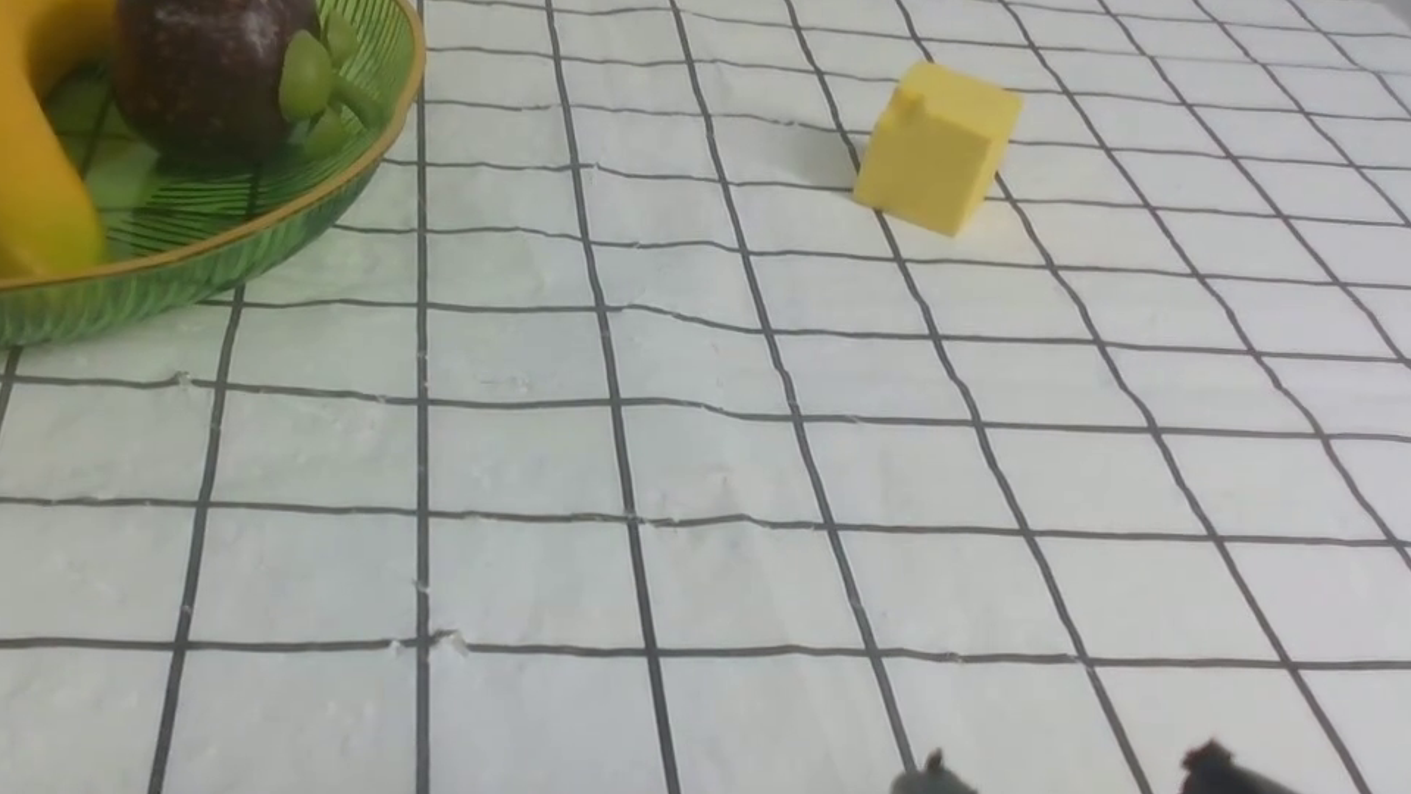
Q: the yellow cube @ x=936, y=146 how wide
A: ~3.9 centimeters.
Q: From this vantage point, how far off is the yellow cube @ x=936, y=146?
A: ~40.0 centimeters.
